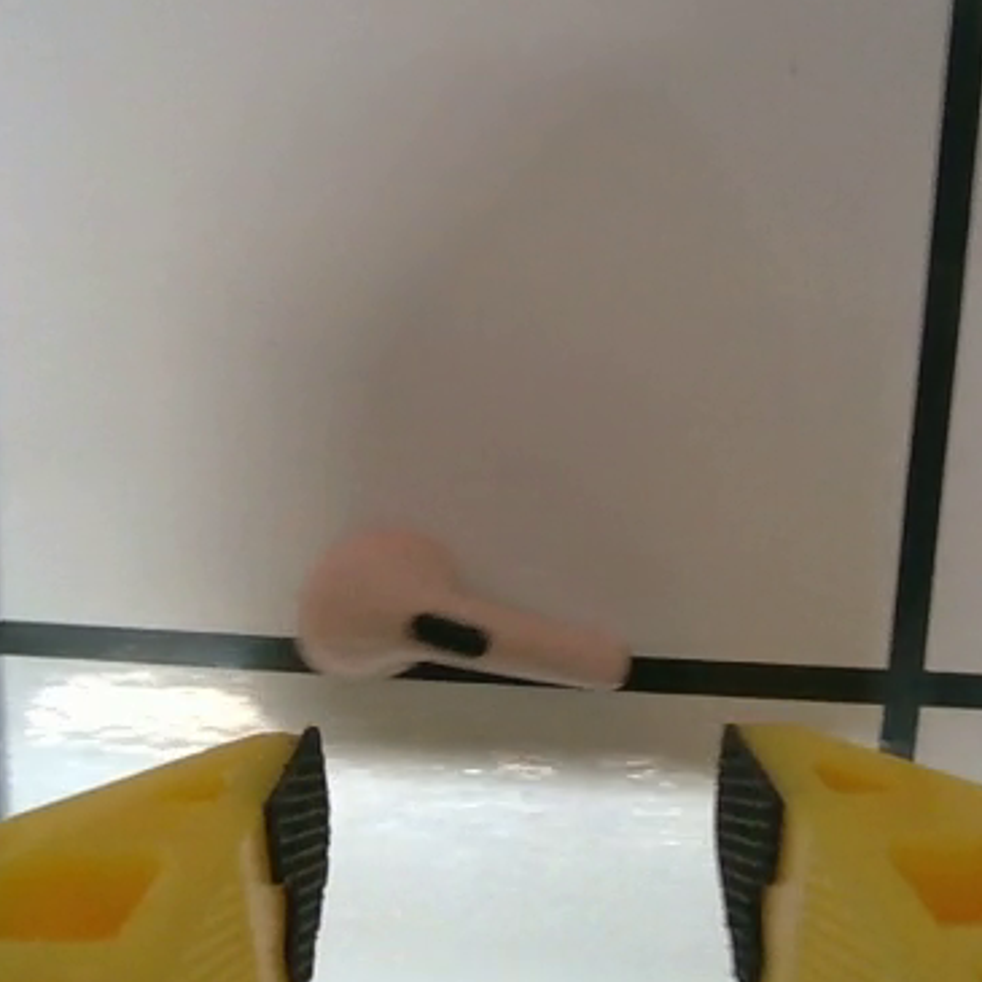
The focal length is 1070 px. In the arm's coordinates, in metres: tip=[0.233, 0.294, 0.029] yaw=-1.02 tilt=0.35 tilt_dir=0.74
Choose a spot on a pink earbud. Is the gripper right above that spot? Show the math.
Pink earbud: pixel (445, 630)
Spot straight below the gripper: (531, 695)
Error right in the picture ≈ -0.008 m
Error up in the picture ≈ 0.007 m
Picture right, in the arm's axes = (cos(yaw), sin(yaw)) = (cos(-1.02), sin(-1.02)) = (0.523, -0.852)
Picture up, in the arm's axes = (-sin(yaw), cos(yaw)) = (0.852, 0.523)
Move = error right × picture right + error up × picture up = -0.008 × (0.523, -0.852) + 0.007 × (0.852, 0.523) = (0.002, 0.010) m
Target = tip + move = (0.233, 0.294) + (0.002, 0.010) = (0.235, 0.304) m
Length of the move = √(0.002² + 0.010²) = 0.010 m
Lined up (within 0.02 m)? 0.010 < 0.02, so yes
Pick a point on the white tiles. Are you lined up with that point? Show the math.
White tiles: pixel (445, 141)
Spot straight below the gripper: (531, 695)
Error right in the picture ≈ -0.007 m
Error up in the picture ≈ 0.057 m
Picture right, in the arm's axes = (cos(yaw), sin(yaw)) = (cos(-1.02), sin(-1.02)) = (0.523, -0.852)
Picture up, in the arm's axes = (-sin(yaw), cos(yaw)) = (0.852, 0.523)
Move = error right × picture right + error up × picture up = -0.007 × (0.523, -0.852) + 0.057 × (0.852, 0.523) = (0.045, 0.036) m
Target = tip + move = (0.233, 0.294) + (0.045, 0.036) = (0.278, 0.330) m
Length of the move = √(0.045² + 0.036²) = 0.058 m
Lined up (within 0.02 m)? 0.058 ≥ 0.02, so no
